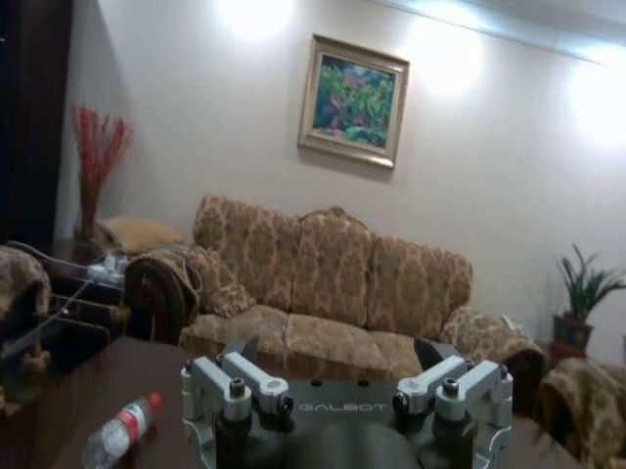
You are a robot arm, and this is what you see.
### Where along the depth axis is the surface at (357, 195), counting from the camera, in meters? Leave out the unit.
2.681

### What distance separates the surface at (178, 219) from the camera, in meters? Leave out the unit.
2.607

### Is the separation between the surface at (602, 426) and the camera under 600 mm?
No

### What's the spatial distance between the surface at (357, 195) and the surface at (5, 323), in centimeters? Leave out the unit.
218.6

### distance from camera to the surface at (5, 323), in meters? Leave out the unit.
1.148

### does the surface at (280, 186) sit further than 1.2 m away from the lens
Yes

